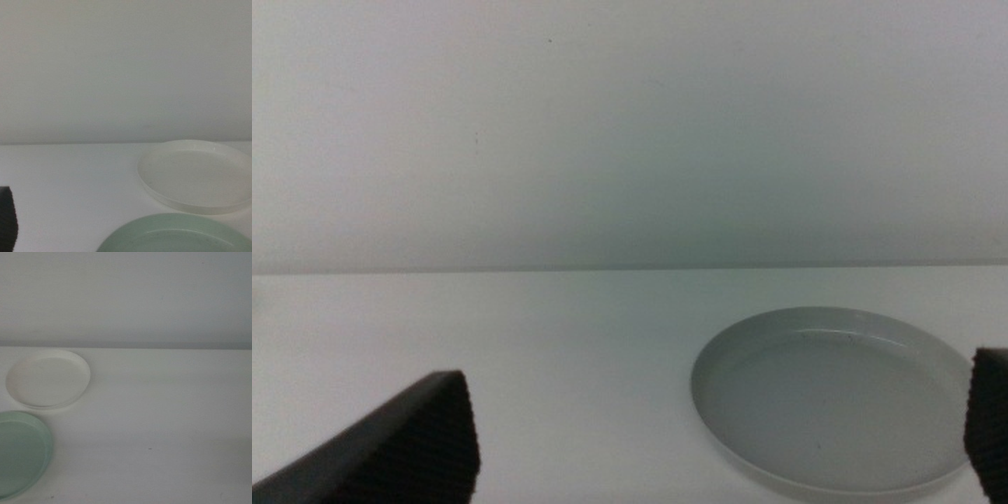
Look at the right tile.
The grey bowl at (x=834, y=399) sits 34 cm from the gripper's fingertips.
